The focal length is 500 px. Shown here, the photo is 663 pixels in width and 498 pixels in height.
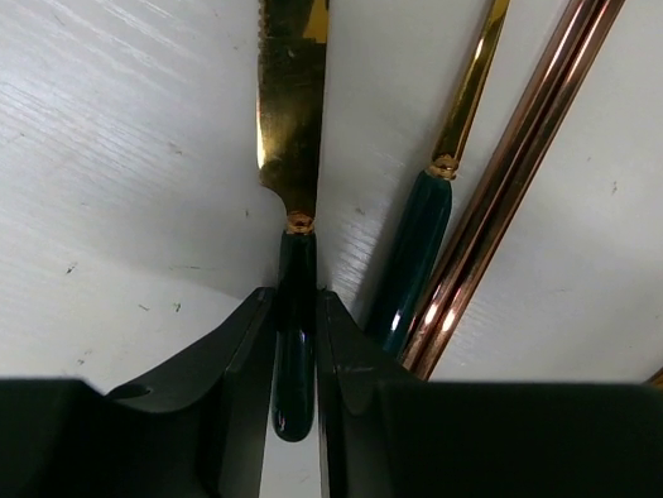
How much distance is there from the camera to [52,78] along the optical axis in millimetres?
110

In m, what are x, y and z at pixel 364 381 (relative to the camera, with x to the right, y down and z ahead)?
(0.005, 0.021, 0.080)

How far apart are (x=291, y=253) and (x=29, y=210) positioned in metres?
0.07

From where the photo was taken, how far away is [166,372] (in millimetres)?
83

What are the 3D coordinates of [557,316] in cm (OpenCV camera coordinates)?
(7.4, 2.2, 16.5)

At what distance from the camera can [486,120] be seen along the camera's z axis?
12.8cm

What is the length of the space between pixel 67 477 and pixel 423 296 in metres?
0.13

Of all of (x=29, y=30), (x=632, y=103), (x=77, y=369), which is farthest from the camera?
(x=77, y=369)

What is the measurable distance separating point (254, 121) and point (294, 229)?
30 millimetres

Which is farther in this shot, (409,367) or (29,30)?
(409,367)

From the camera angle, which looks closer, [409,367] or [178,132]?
[178,132]

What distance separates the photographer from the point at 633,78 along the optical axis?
127 mm

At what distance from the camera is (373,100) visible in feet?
0.40

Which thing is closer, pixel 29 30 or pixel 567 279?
pixel 29 30

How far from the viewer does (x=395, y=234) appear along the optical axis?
140mm

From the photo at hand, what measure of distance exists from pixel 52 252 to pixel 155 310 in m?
0.03

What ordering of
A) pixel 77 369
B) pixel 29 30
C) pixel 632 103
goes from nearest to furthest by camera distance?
pixel 29 30 < pixel 632 103 < pixel 77 369

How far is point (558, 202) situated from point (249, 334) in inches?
3.75

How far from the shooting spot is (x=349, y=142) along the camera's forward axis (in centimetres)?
12.6

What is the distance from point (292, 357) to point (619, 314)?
0.359 feet

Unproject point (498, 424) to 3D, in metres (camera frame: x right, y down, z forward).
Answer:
(0.011, 0.011, 0.033)

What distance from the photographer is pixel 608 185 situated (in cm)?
14.2

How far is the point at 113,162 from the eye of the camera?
0.12 meters
